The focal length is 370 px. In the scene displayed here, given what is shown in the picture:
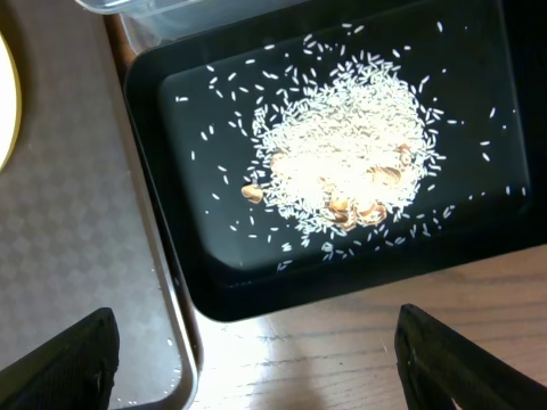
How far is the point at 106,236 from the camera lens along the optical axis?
0.28 m

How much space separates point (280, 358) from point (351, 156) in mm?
174

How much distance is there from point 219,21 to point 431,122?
167 mm

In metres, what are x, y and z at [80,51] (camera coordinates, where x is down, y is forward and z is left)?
(-0.110, 0.256, 0.139)

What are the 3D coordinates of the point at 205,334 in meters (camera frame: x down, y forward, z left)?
(0.107, 0.301, 0.056)

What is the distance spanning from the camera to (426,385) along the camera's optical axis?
8.4 centimetres

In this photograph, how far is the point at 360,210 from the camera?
28.3cm

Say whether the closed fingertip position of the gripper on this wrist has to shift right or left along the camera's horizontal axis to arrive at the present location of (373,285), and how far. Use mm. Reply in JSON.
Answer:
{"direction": "right", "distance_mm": 77}

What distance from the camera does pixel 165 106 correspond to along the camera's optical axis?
0.27 metres

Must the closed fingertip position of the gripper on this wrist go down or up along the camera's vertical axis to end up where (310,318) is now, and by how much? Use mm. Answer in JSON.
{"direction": "down", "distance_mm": 57}

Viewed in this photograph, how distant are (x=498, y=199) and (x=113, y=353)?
0.29 metres

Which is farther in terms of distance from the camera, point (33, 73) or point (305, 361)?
point (305, 361)

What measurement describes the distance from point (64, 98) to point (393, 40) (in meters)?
0.24

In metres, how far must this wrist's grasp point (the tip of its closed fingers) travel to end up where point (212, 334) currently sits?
0.22

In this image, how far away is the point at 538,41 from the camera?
25.1 cm

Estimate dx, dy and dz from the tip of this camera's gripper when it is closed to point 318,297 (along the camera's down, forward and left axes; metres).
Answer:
(0.032, 0.171, -0.038)

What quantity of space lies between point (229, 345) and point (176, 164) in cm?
15.4

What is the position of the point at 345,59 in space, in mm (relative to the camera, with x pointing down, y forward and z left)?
(-103, 265, -51)

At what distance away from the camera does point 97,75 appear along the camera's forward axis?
259mm

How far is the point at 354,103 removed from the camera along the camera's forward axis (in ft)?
0.88

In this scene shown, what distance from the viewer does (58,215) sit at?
0.28 meters

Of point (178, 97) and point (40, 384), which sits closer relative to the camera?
point (40, 384)

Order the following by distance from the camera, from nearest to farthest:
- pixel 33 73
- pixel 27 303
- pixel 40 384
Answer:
pixel 40 384, pixel 33 73, pixel 27 303

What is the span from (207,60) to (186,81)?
0.070ft

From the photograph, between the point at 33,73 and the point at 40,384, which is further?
the point at 33,73

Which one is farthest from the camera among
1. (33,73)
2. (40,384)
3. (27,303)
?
(27,303)

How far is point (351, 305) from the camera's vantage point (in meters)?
0.30
